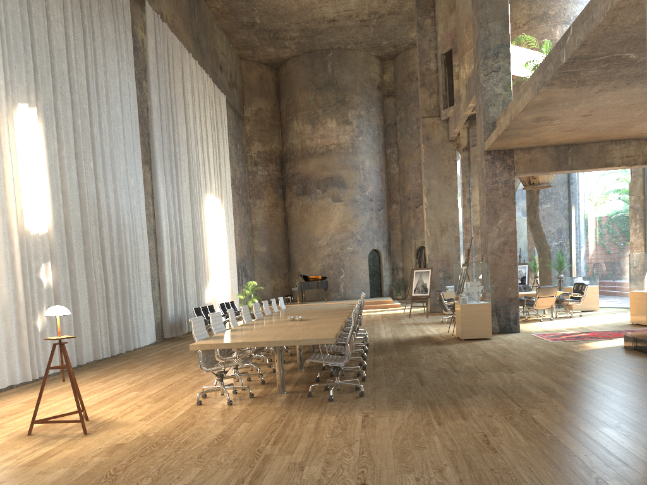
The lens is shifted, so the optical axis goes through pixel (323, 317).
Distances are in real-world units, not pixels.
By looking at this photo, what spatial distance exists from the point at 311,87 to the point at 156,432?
22.8 metres

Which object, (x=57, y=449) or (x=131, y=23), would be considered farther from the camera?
(x=131, y=23)

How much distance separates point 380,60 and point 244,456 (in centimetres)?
2565

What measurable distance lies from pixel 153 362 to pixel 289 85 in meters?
19.3

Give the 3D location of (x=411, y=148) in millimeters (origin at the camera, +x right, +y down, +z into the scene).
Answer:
(4066, -7791, 25612)

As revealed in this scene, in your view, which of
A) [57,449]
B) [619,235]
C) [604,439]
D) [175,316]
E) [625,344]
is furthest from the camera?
[619,235]

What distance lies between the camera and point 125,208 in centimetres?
1230

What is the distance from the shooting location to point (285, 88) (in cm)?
2602

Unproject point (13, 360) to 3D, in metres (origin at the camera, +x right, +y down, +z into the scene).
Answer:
(-4.60, 0.63, 8.24)

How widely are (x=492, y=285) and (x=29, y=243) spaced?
8.79m

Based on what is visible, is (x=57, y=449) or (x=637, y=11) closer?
(x=57, y=449)

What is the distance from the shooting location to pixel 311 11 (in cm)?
2114

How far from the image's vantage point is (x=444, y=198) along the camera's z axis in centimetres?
1851

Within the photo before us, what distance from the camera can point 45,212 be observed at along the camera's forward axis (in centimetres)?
918

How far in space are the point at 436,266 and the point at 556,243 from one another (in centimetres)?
385

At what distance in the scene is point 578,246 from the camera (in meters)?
27.8

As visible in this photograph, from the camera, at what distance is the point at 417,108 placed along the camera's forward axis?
2516 centimetres

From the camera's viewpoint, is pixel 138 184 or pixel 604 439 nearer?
pixel 604 439

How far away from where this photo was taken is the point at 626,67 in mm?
7080

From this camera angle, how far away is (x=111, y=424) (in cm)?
583

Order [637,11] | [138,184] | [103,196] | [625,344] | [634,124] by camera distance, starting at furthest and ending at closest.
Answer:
[138,184], [103,196], [634,124], [625,344], [637,11]

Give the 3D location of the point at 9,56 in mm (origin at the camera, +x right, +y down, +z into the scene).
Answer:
(-4830, -4013, 8532)

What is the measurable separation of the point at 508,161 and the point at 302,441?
29.5 ft
